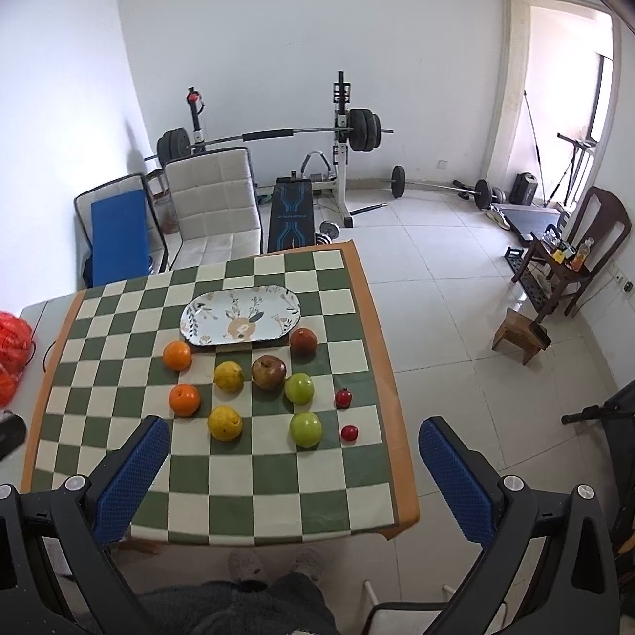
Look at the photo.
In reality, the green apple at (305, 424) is 0.05 m wide.
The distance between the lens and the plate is 0.67 m.
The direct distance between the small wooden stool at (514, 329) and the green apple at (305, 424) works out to 1.31 m.
